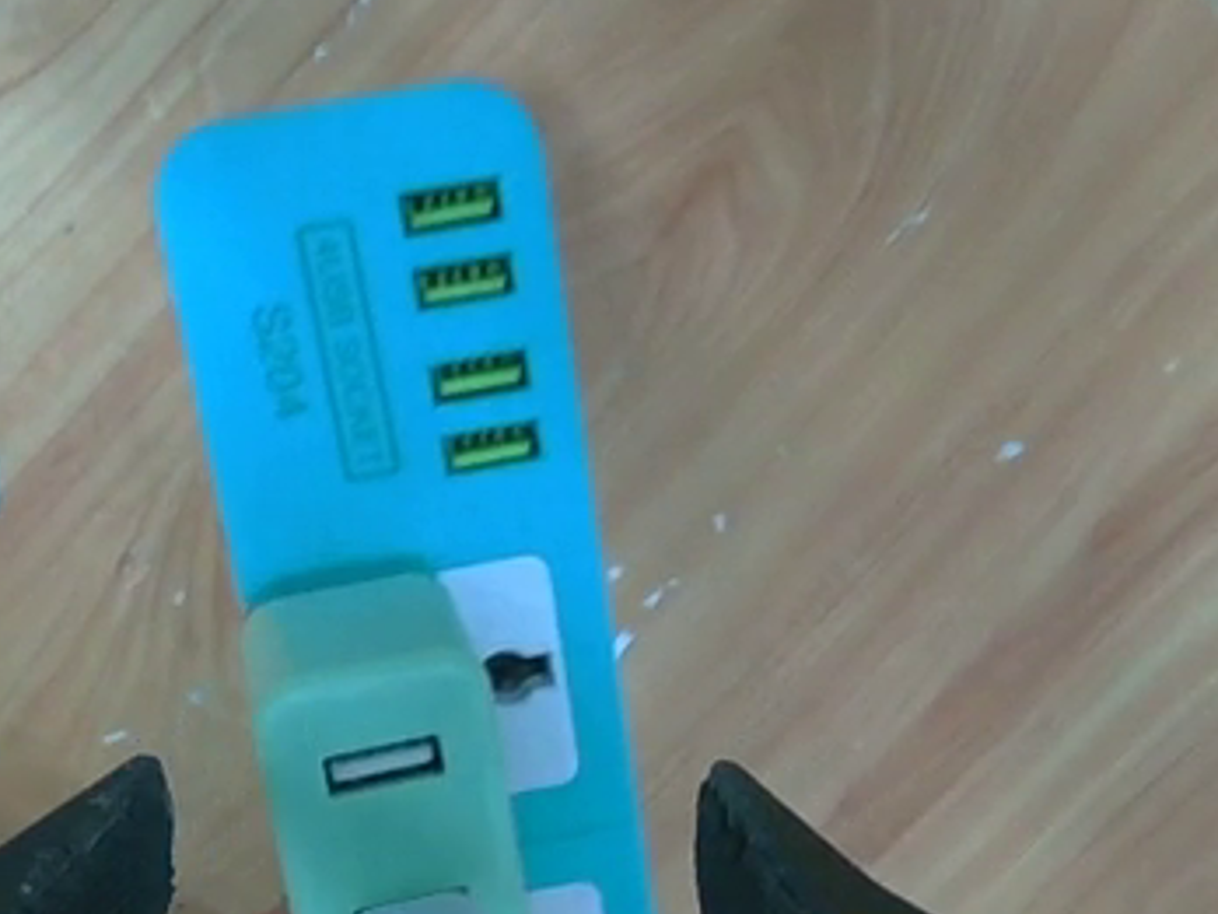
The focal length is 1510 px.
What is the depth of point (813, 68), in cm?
21.8
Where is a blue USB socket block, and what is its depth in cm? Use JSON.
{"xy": [355, 208], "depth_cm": 18.7}
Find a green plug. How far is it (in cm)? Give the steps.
Position in the image: (365, 674)
Edge pixels: (274, 814), (500, 768)
Size in the image = sqrt((500 - 274)**2 + (814 - 768)**2) = 231 px
Physical size ~ 2.4 cm
Depth = focal length * physical size / size in the image = 1510 * 2.4 / 231 = 15.7 cm
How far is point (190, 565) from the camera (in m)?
0.229
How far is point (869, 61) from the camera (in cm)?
21.9
